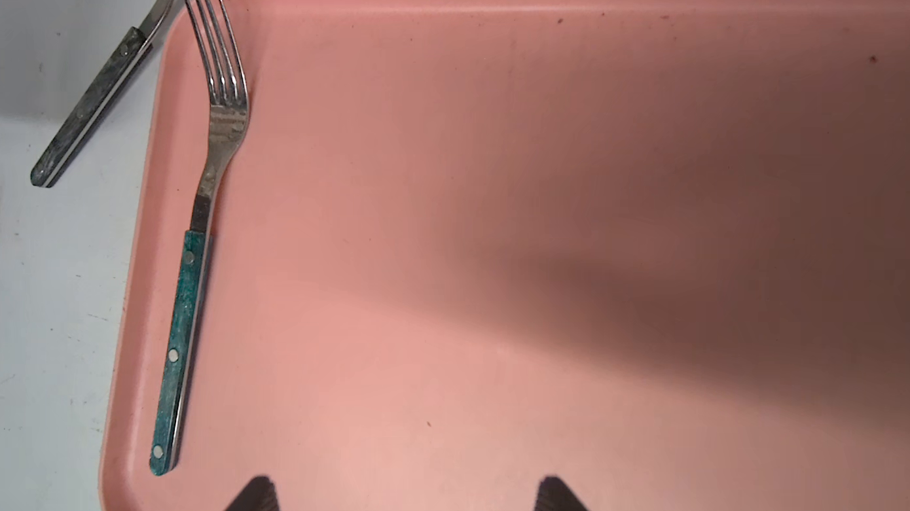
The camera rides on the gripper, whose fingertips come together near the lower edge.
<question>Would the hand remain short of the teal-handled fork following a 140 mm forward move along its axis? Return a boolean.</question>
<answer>true</answer>
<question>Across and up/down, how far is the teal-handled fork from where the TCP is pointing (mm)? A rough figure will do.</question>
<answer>left 94 mm / up 68 mm</answer>
